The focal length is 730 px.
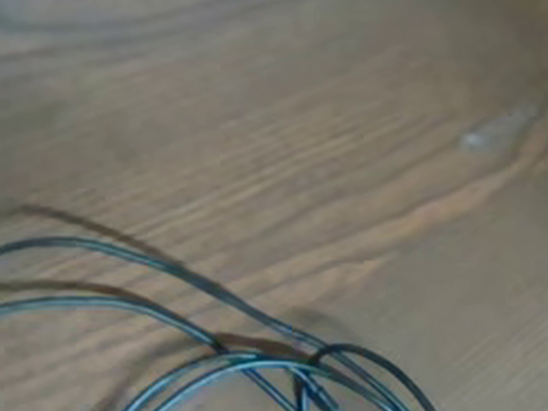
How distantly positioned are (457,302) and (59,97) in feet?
0.916

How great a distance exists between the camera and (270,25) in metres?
0.517

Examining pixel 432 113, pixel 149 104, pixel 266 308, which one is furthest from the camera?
pixel 432 113

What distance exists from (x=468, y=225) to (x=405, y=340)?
0.101 meters

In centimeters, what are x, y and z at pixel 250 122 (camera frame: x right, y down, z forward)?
(-1.4, -5.3, 48.2)

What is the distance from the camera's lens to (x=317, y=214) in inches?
18.57

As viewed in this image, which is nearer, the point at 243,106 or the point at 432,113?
the point at 243,106

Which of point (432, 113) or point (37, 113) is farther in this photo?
point (432, 113)

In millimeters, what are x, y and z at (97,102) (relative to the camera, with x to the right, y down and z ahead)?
(-103, -61, 457)

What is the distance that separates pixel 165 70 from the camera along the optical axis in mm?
478

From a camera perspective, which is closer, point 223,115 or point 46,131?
point 46,131

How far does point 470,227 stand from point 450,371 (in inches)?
4.15

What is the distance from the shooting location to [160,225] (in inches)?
17.25

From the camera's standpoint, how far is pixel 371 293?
1.513 ft

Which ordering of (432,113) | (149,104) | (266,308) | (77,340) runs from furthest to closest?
1. (432,113)
2. (149,104)
3. (266,308)
4. (77,340)

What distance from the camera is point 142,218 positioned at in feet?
1.431

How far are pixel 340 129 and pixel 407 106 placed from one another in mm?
60

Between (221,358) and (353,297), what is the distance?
9.5 centimetres

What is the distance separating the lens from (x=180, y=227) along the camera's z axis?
44.1 cm

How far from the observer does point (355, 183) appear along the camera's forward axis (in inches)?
19.23

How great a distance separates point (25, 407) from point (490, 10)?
0.453 meters

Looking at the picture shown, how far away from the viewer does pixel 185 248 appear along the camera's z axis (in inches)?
17.22

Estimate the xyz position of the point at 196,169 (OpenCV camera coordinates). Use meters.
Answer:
(-0.046, -0.022, 0.458)
